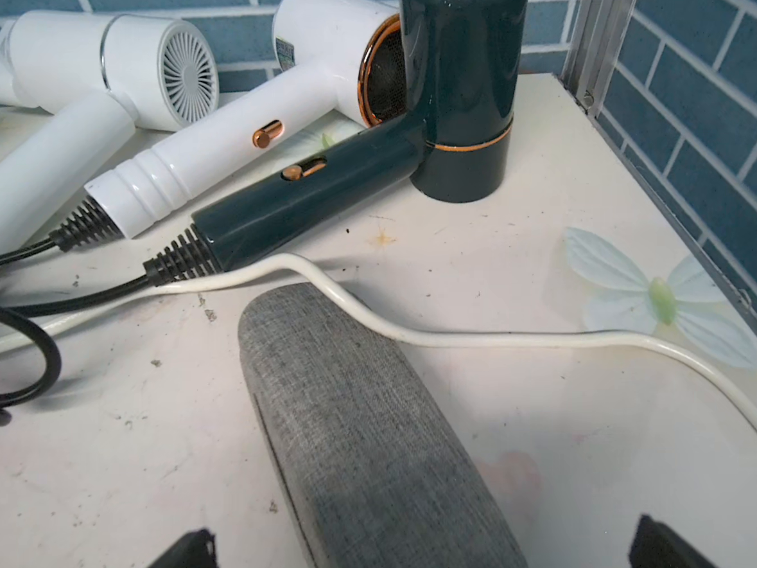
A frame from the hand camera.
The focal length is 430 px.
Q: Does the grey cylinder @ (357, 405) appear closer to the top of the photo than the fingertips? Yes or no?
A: Yes.
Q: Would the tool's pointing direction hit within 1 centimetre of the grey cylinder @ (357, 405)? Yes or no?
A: no
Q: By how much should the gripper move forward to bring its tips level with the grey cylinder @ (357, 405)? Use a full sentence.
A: In the pointing direction, the distance still to close between the jaws and the grey cylinder @ (357, 405) is 6.4 centimetres.
